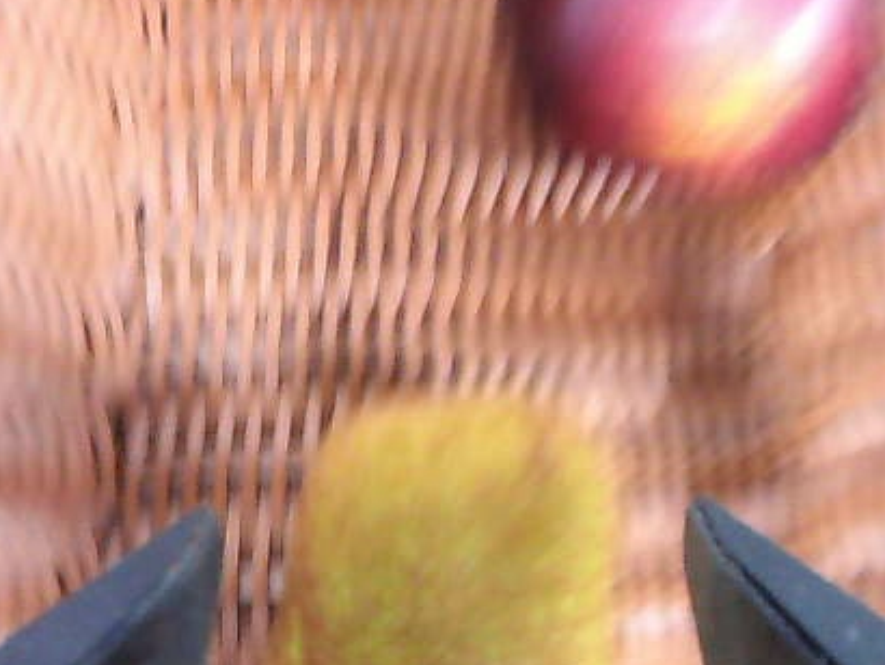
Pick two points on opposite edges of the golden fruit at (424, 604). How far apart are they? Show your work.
Physical size ~ 5.1 cm
Opposite edges: (281, 604), (614, 604)
Size in the image = 614 - 281 = 333 px
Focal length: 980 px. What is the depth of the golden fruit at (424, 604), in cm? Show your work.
Depth = focal length * physical size / size in the image = 980 * 5.1 / 333 = 15.0 cm
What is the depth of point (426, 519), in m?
0.142
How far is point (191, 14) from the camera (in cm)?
21.2
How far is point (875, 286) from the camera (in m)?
0.186
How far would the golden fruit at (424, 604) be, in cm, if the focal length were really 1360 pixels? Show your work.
Depth = focal length * physical size / size in the image = 1360 * 5.1 / 333 = 20.8 cm
